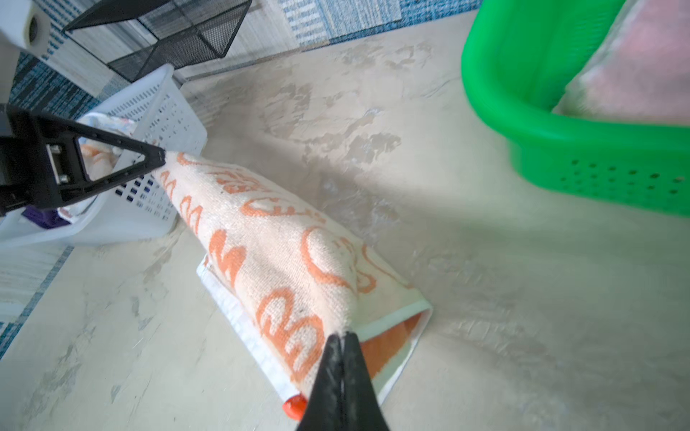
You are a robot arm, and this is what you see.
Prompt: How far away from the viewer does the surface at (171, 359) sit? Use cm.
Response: 27.1

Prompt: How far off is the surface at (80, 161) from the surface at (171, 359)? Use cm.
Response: 20.7

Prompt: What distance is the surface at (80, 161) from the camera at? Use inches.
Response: 8.0

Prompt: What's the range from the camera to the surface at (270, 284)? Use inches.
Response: 5.2

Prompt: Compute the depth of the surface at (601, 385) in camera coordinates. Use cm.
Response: 13.4

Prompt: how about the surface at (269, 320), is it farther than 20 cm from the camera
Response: no

